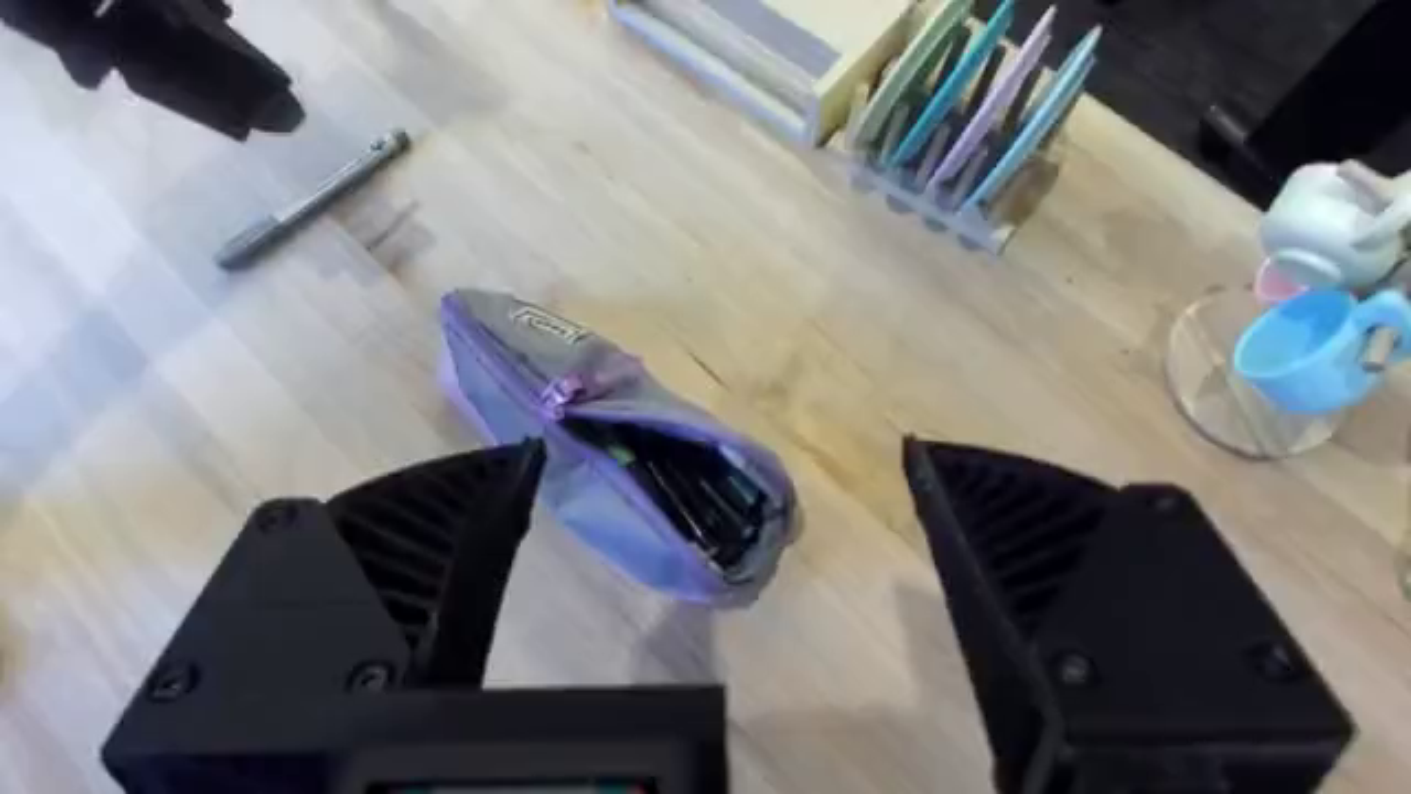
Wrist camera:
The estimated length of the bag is 21.0 centimeters.
